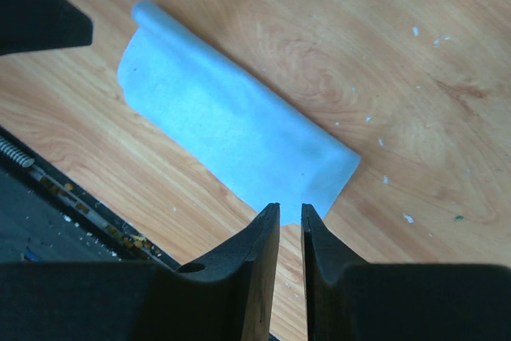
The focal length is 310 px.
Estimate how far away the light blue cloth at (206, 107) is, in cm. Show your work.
Physical size: about 14.7 cm
Endpoints: (127, 48), (333, 202)
Apparent size = sqrt((333 - 127)^2 + (202 - 48)^2) = 257 px
Depth = focal length * physical size / apparent size = 310 * 14.7 / 257 = 17.7 cm
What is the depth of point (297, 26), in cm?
15.2
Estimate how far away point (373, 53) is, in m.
0.148
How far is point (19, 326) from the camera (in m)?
0.030
